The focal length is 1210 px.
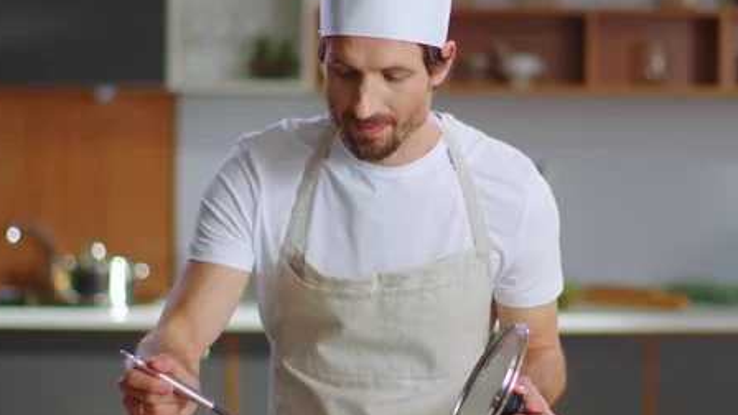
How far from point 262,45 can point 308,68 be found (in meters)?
0.20

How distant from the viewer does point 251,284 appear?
12.9ft

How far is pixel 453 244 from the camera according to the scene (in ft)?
6.38

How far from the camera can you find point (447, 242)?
1947 mm

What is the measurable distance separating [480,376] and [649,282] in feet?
8.56

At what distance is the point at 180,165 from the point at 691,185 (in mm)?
1708

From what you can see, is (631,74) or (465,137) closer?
(465,137)

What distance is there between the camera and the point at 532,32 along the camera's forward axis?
3.99 meters

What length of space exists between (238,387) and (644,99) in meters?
1.67

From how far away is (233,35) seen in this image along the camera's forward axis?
3910mm

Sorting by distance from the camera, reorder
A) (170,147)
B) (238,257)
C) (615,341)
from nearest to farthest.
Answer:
(238,257)
(615,341)
(170,147)

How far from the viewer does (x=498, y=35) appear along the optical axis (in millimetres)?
4002

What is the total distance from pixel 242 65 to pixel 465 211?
2.09 meters

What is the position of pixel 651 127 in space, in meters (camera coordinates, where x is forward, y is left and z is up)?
(4.05, -0.94, 0.27)

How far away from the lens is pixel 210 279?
1847 millimetres

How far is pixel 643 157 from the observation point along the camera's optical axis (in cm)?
406

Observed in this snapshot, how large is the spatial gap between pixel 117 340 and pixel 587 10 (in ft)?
5.76

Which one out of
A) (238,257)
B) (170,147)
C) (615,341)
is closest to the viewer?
(238,257)

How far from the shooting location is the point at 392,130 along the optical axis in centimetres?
177

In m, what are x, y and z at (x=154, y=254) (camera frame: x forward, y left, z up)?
(4.04, 0.72, -0.16)

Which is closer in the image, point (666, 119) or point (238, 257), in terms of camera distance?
point (238, 257)

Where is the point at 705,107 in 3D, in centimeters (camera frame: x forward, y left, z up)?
(404, -112, 33)

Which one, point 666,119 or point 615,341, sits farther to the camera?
point 666,119
